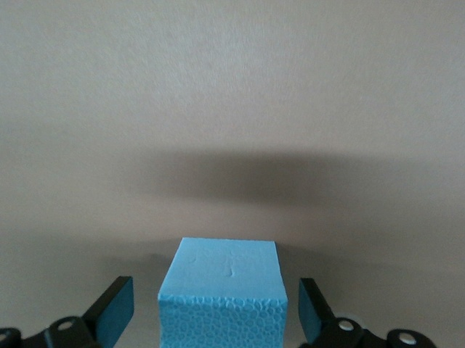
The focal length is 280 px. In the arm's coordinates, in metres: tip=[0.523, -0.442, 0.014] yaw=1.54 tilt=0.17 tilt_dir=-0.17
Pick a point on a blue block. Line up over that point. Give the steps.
Blue block: pixel (221, 290)
Where the gripper would land: (217, 283)
Error right in the picture ≈ 0.005 m
Error up in the picture ≈ 0.018 m, after correcting for the viewing angle (in raw pixels, the point is below the landing spot)
Picture right, in the arm's axes = (cos(yaw), sin(yaw)) = (cos(1.54), sin(1.54)) = (0.031, 1.000)
Picture up, in the arm's axes = (-sin(yaw), cos(yaw)) = (-1.000, 0.031)
Move = error right × picture right + error up × picture up = 0.005 × (0.031, 1.000) + 0.018 × (-1.000, 0.031) = (-0.018, 0.006) m
Goal = tip + move = (0.523, -0.442) + (-0.018, 0.006) = (0.505, -0.436) m
Distance to move = √((-0.018)² + 0.006²) = 0.019 m
Lined up before the move (within 0.02 m)? 0.019 < 0.02, so yes
